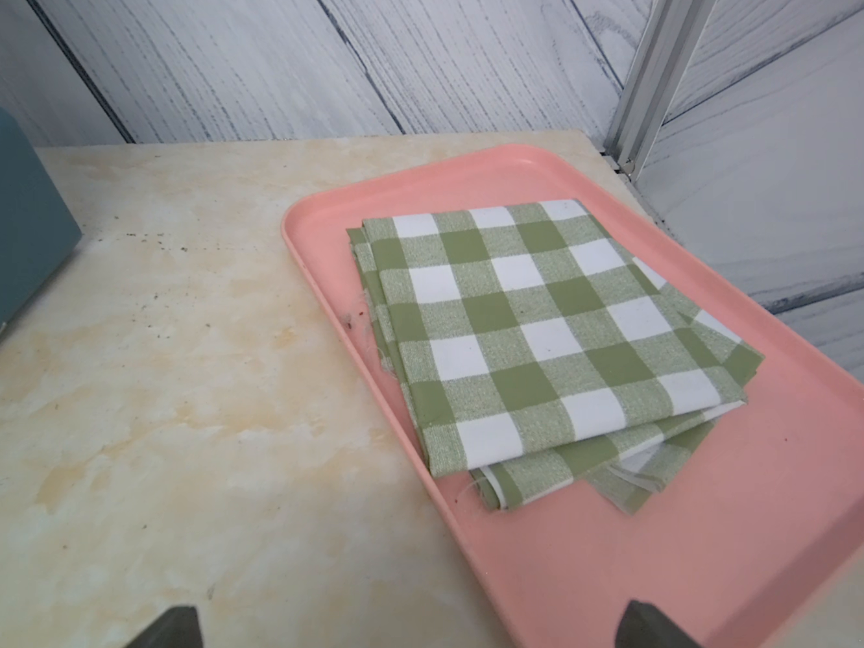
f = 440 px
(1) how much further does the gripper need to advance to be level with the pink tray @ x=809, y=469
Measure in centimetres.
Solution: approximately 8.9 cm
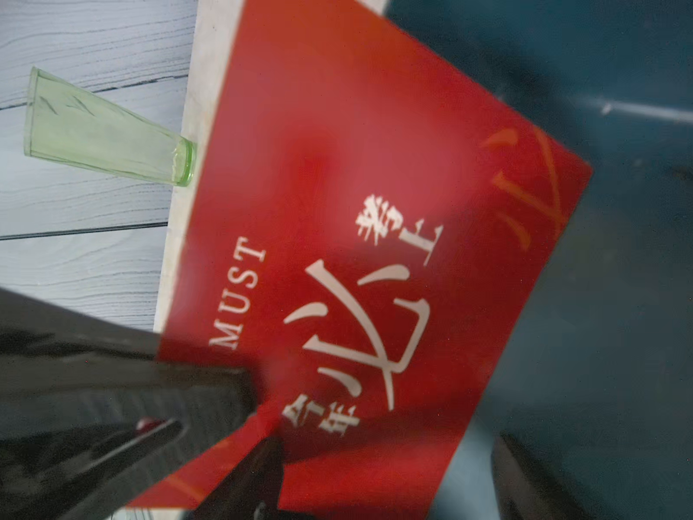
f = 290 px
(2) how much further does the gripper need to advance to be level with the green cup
Measure in centimetres.
Solution: approximately 26.0 cm
